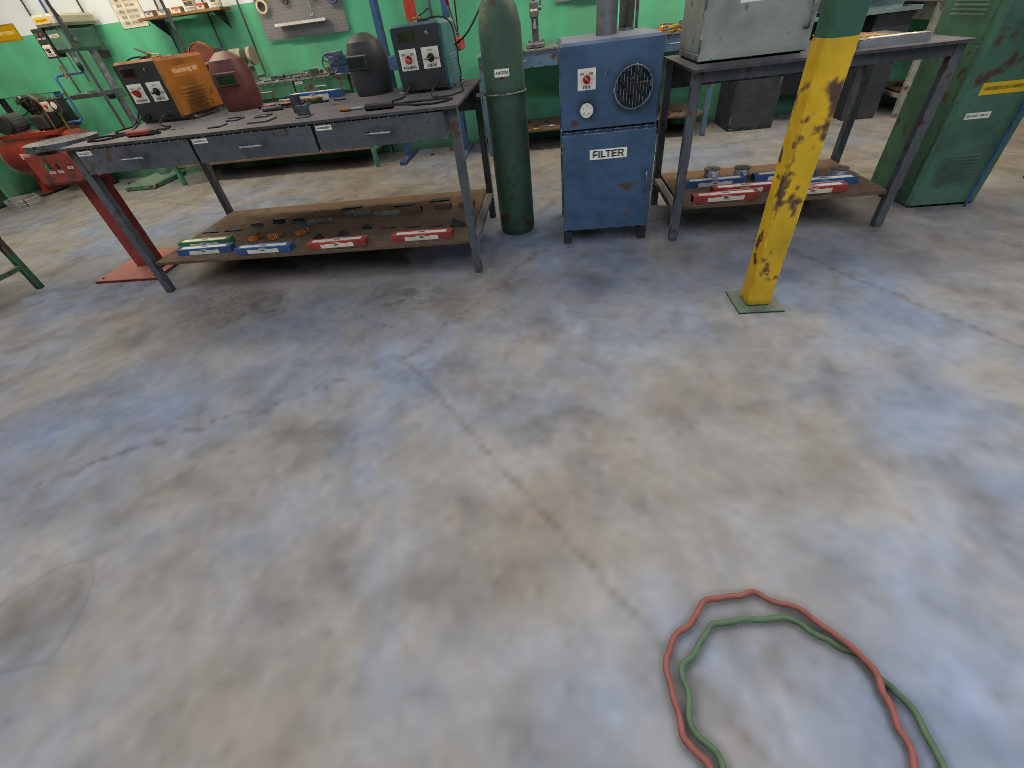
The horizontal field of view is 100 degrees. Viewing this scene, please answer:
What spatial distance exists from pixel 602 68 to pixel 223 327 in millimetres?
2404

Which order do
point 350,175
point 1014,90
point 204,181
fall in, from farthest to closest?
point 204,181, point 350,175, point 1014,90

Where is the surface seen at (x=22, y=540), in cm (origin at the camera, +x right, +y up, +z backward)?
(-162.7, -52.0, -142.1)

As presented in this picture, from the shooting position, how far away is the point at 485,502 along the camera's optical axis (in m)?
1.35

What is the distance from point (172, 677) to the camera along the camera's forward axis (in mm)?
1063

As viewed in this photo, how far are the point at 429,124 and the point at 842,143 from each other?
2614mm

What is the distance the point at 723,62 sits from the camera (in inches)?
82.82

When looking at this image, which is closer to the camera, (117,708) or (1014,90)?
(117,708)

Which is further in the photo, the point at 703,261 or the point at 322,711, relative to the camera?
the point at 703,261

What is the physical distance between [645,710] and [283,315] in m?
2.41

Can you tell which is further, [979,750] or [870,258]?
[870,258]

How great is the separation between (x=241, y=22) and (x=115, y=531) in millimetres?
5387

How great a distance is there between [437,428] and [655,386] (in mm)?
856

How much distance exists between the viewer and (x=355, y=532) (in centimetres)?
131.6

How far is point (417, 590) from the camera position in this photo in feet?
3.81

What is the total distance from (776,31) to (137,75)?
3.35 meters

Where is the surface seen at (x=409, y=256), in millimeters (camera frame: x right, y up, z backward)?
(-676, 841, -2819)

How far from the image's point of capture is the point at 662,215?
290.1 cm

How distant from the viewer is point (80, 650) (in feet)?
3.72

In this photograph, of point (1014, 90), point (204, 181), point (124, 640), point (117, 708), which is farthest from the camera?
point (204, 181)

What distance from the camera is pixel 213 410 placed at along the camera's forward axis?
1.83 meters

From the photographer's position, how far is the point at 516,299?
2.27 m

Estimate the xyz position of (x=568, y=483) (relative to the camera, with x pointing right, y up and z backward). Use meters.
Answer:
(0.181, -0.319, -1.371)
